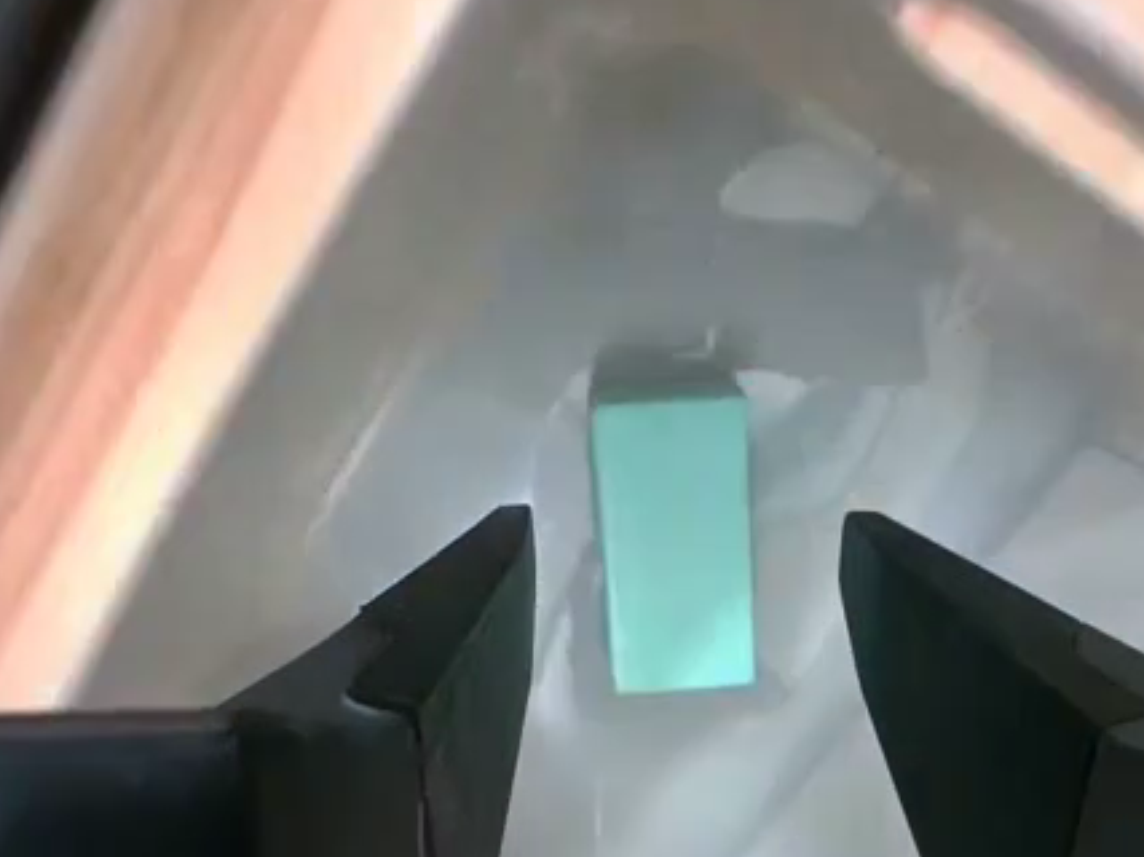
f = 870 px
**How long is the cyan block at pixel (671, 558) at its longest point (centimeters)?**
7.0 cm

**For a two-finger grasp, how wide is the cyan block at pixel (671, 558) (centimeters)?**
3.1 cm

